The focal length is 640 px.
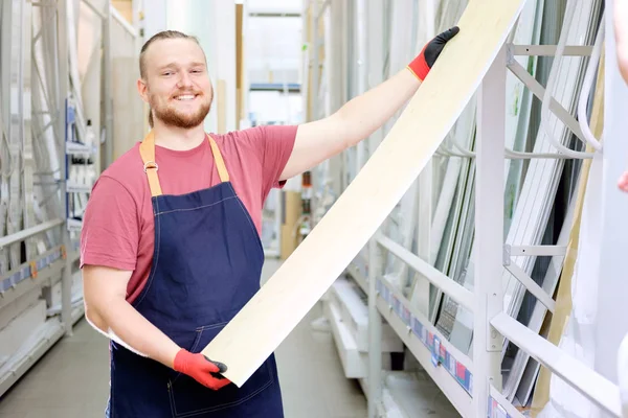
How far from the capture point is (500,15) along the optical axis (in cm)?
130

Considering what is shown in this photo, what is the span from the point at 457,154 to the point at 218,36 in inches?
80.5

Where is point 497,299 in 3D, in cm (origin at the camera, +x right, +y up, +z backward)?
(46, -23, -162)

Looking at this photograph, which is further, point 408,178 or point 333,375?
point 333,375

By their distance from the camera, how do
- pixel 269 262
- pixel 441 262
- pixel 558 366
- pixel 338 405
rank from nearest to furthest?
pixel 558 366 < pixel 441 262 < pixel 338 405 < pixel 269 262

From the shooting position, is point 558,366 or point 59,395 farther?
point 59,395

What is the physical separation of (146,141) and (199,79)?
0.77ft

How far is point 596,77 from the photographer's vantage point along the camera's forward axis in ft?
5.44

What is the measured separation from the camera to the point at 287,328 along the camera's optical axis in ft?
4.35

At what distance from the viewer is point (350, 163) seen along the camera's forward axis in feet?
15.2

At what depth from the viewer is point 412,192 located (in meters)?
2.94

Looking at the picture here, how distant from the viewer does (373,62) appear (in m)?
3.48

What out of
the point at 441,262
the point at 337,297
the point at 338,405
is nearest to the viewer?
the point at 441,262

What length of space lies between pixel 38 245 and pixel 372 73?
283cm

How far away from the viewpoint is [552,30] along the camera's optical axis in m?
1.87

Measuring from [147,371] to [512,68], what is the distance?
48.3 inches

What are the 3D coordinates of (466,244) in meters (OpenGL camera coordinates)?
(0.54, -0.12, -2.27)

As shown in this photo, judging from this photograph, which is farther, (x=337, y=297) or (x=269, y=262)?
(x=269, y=262)

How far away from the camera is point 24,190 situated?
4.29 metres

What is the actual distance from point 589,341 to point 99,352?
13.4 ft

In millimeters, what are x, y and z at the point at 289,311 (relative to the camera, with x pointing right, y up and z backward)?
(-51, -214, -1338)

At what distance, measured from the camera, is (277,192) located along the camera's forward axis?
28.8ft

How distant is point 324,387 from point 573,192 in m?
2.63
